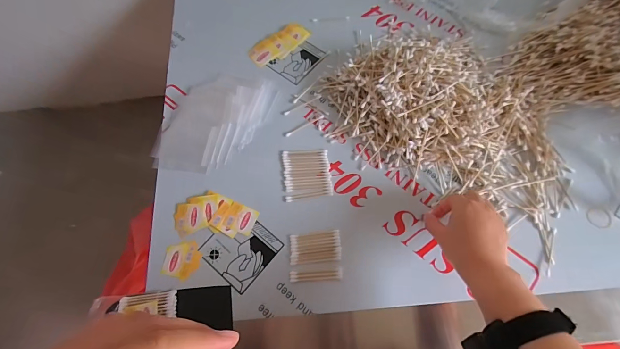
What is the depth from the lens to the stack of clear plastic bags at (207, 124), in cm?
52.5
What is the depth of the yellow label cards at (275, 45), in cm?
59.0
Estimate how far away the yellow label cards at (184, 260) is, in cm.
44.8
